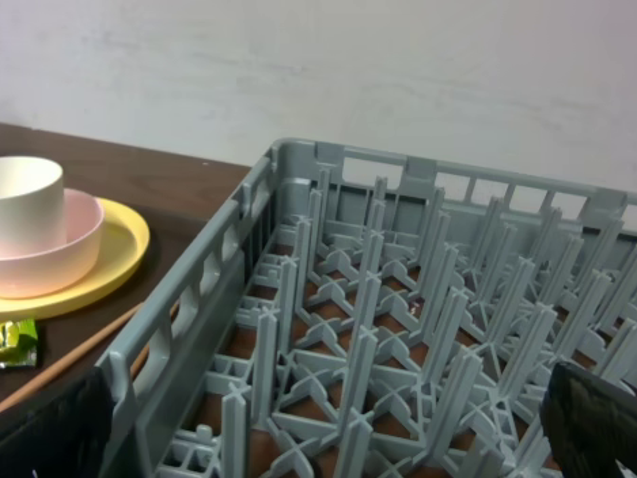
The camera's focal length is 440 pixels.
The axial distance from the jaws to the pale pink bowl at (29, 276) is 21.1 centimeters.
The arm's lateral step to align the jaws with the pale pink bowl is 21.6 centimeters left.
